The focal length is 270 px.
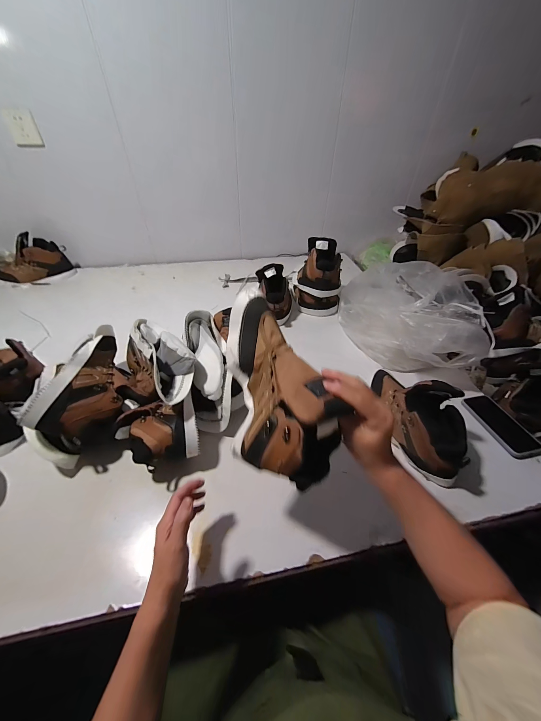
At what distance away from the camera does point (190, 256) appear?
1270mm

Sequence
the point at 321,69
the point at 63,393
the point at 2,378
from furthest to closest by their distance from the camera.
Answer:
the point at 321,69 → the point at 2,378 → the point at 63,393

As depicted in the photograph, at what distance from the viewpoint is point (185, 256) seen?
4.157ft

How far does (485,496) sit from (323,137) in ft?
4.254

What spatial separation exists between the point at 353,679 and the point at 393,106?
161.8 centimetres

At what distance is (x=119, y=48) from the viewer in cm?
80.1

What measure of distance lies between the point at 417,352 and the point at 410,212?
82.3 cm

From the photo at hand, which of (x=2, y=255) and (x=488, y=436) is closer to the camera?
(x=488, y=436)

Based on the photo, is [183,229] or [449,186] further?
[183,229]

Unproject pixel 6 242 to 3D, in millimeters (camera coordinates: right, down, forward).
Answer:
(-1344, -604, 1361)

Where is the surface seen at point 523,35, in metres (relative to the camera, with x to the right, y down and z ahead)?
(1.068, -1.372, 1.127)

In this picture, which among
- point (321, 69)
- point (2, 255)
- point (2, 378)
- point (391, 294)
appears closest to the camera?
point (2, 378)

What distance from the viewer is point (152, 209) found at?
111.4 cm

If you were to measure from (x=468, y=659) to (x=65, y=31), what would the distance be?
1.964 metres

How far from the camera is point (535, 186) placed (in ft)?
2.999

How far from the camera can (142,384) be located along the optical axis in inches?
24.15

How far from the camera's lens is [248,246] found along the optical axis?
1.268 meters

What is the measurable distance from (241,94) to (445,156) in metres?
0.900

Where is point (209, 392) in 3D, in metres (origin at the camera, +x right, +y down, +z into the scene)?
(-0.128, 0.067, 0.558)

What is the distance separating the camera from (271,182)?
1.146m

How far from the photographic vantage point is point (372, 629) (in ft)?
1.628

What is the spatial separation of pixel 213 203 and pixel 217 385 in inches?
37.68

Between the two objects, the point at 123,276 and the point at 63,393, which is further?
the point at 123,276
